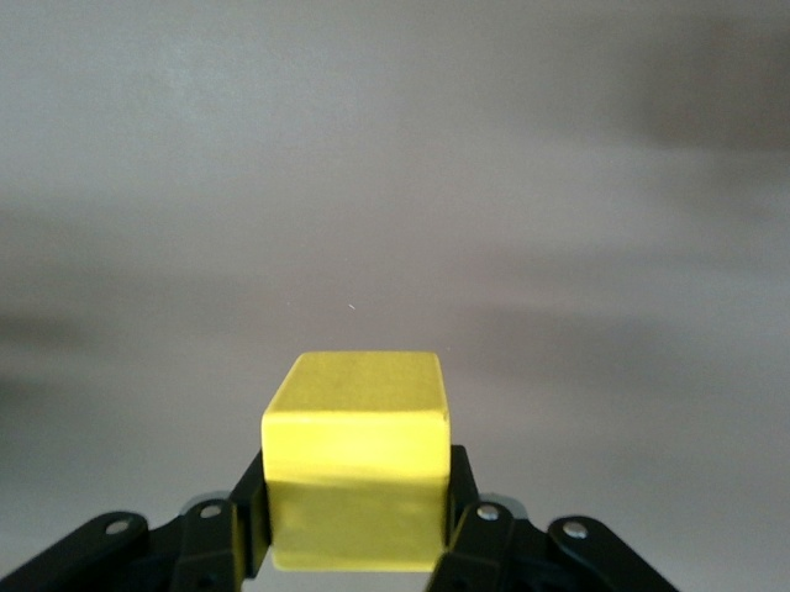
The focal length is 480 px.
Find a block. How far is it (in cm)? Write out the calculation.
Location: (354, 463)
Endpoints: (263, 461), (449, 461)
Size in the image = 449 - 263 = 186 px
Actual size ≈ 5.0 cm
Depth = focal length * actual size / size in the image = 480 * 5.0 / 186 = 12.9 cm
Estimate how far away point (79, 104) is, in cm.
41.9
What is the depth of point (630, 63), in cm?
38.4
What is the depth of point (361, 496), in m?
0.127
